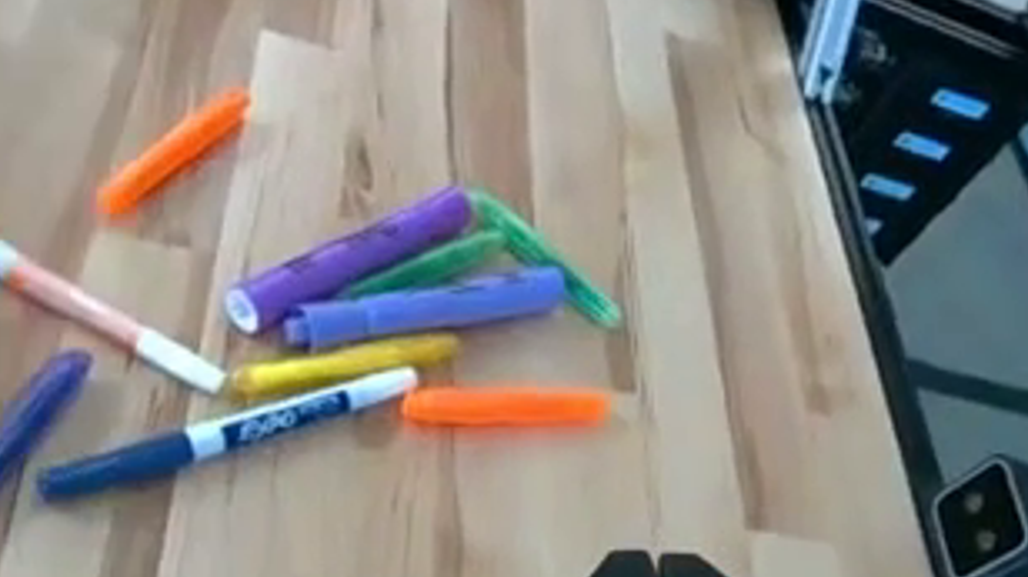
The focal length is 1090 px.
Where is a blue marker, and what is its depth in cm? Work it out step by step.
Location: (145, 461)
Endpoints: (41, 491), (415, 381)
Span in the image = sqrt((415 - 41)^2 + (491 - 381)^2) = 390 px
Actual span: about 13.3 cm
Distance from the camera = focal length * actual span / span in the image = 1090 * 13.3 / 390 = 37.2 cm
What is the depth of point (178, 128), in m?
0.43
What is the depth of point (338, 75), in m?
0.49
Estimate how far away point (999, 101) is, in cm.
80.6
